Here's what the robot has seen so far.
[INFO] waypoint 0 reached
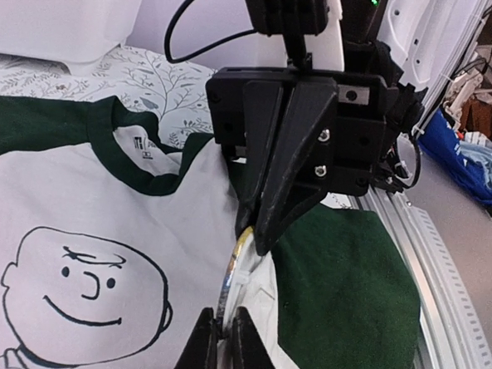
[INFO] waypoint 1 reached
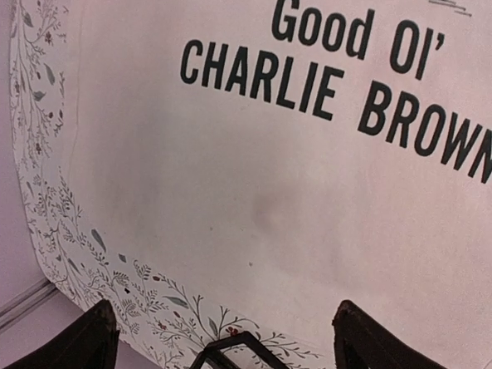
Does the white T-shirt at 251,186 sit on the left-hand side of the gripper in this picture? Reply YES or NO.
NO
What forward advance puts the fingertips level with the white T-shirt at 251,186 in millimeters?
106 millimetres
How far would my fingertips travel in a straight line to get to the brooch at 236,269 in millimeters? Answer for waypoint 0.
22 millimetres
